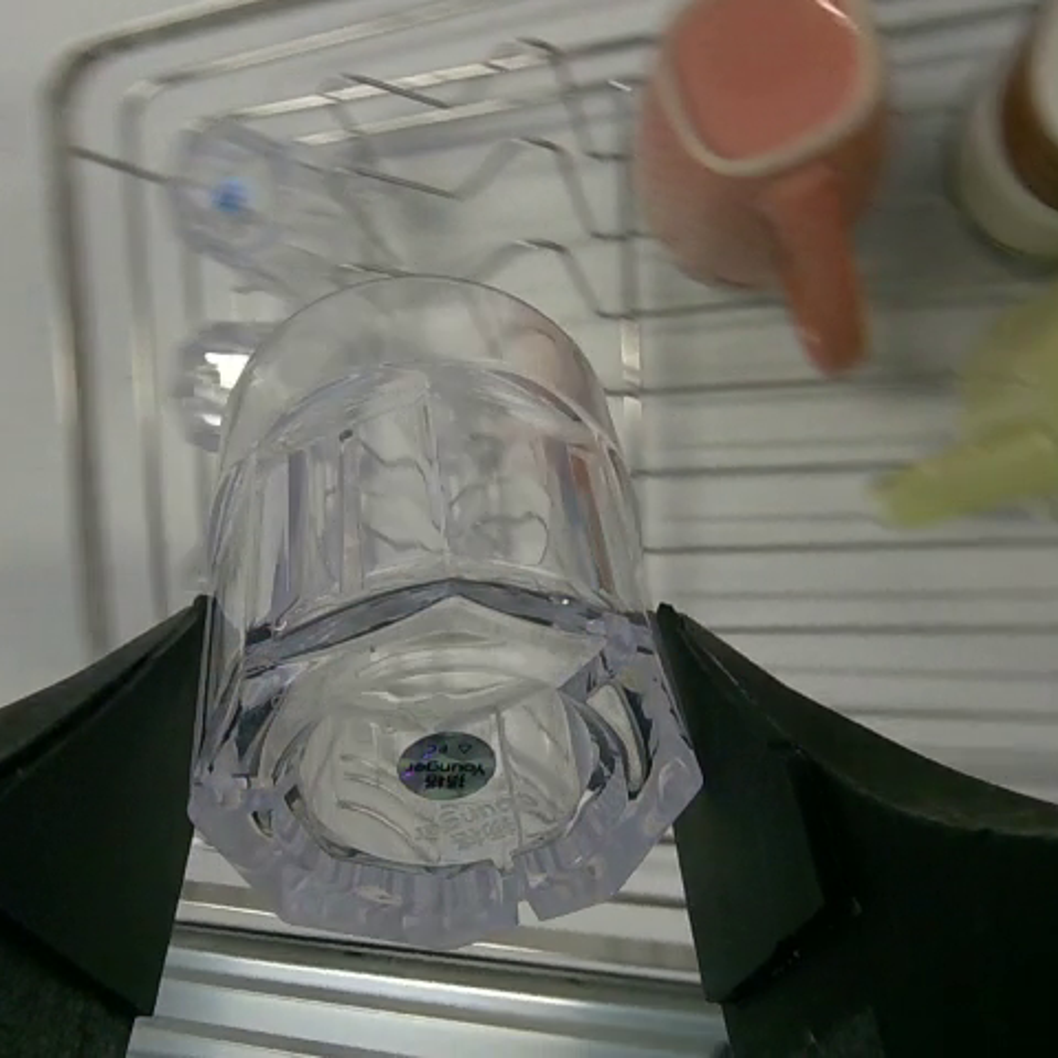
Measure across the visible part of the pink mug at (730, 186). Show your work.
Real size ~ 6.7 cm
Opposite edges: (638, 186), (876, 186)
Apparent size = 876 - 638 = 238 px
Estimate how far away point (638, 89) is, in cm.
34.5
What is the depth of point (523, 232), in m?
0.365
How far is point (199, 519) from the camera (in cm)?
42.8
